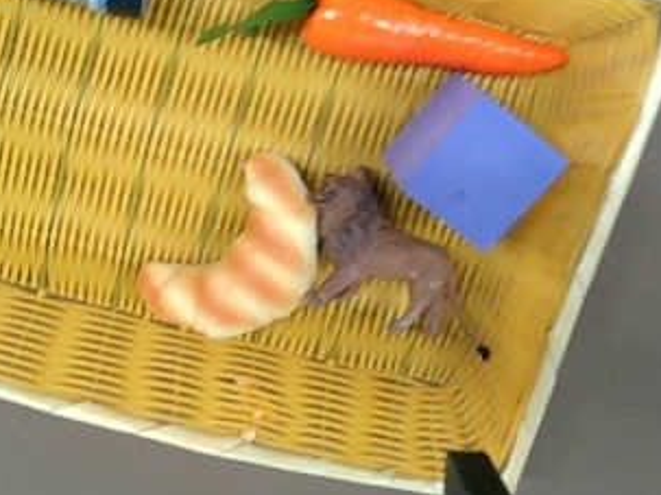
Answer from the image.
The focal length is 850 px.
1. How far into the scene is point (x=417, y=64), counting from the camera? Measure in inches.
18.2
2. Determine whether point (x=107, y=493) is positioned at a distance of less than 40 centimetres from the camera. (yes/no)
No.
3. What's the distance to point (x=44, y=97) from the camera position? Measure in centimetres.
45.6
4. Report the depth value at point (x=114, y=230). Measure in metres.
0.486
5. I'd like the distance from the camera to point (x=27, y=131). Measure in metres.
0.462
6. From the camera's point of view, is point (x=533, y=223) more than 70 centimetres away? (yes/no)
No.
